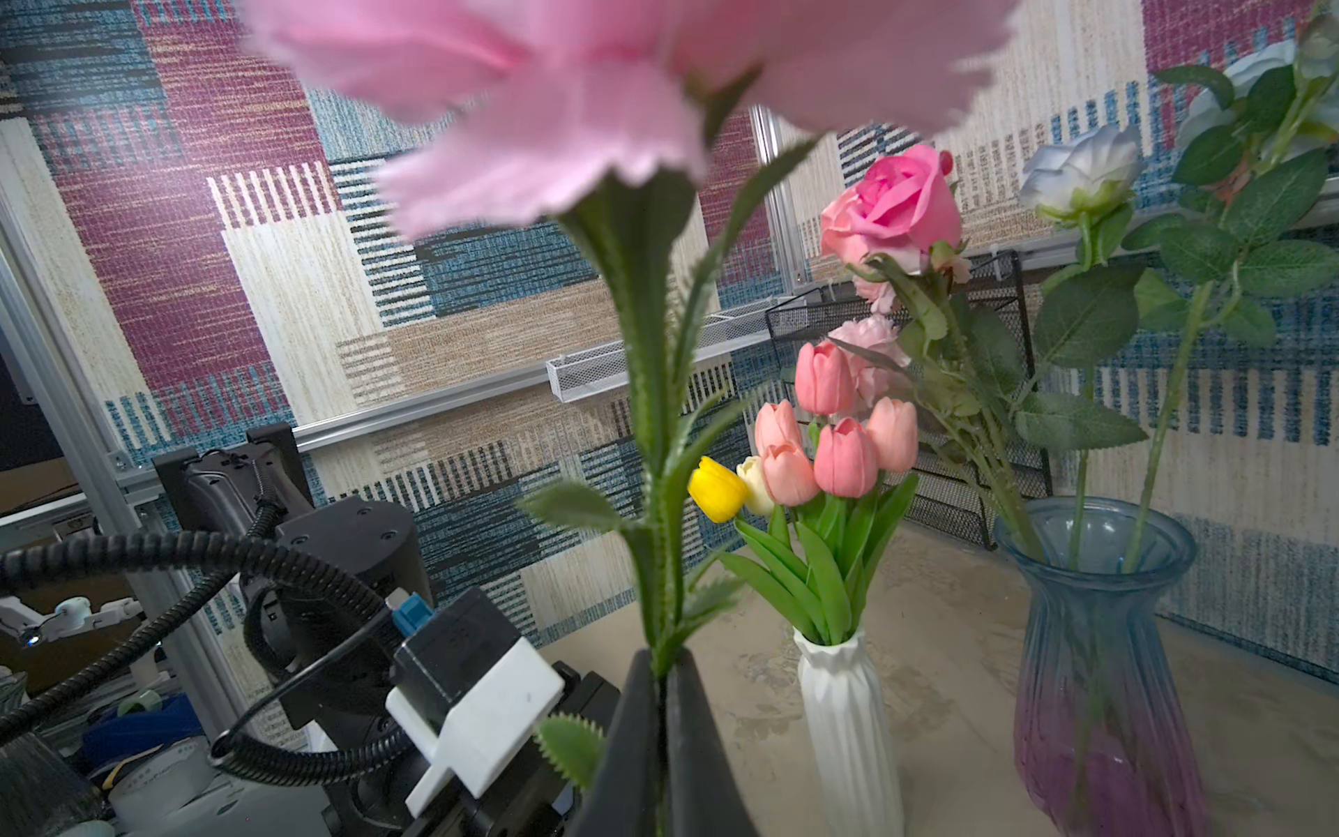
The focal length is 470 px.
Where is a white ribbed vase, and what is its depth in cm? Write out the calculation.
Position in the image: (839, 678)
Edge pixels: (812, 741), (888, 725)
Size in the image = √((888 − 812)² + (741 − 725)²) = 78 px
Actual size ≈ 5.7 cm
Depth = focal length × actual size / size in the image = 470 × 5.7 / 78 = 34.3 cm
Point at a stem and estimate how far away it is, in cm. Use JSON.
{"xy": [1206, 289], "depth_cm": 31.1}
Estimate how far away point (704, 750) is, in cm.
6.9
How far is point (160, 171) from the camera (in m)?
0.58
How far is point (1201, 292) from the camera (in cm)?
31.3
